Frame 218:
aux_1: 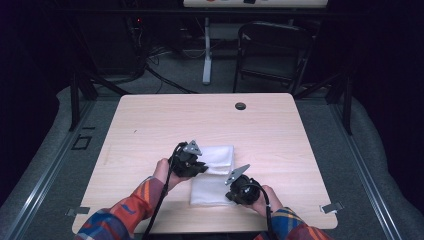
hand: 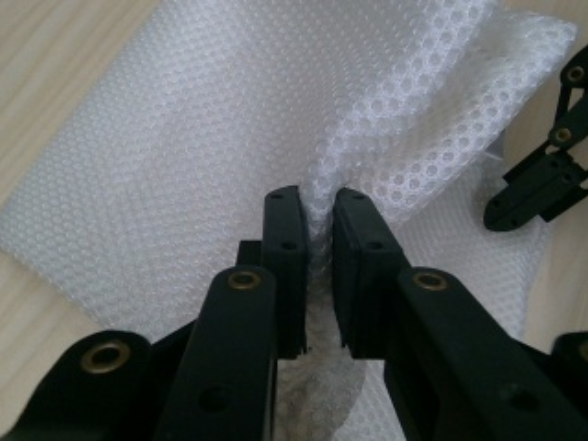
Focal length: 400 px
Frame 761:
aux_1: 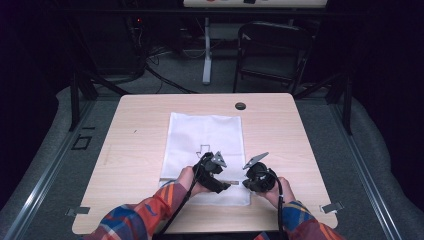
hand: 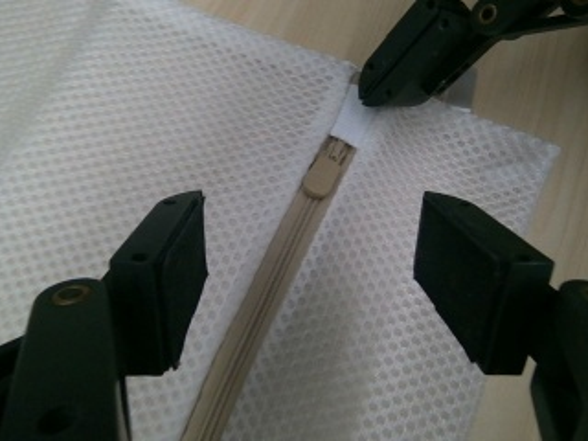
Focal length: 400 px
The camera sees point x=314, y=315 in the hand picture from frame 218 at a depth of 104 millimetres.
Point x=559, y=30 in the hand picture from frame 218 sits 131 millimetres from the camera.
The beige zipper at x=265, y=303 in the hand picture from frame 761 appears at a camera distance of 138 millimetres.
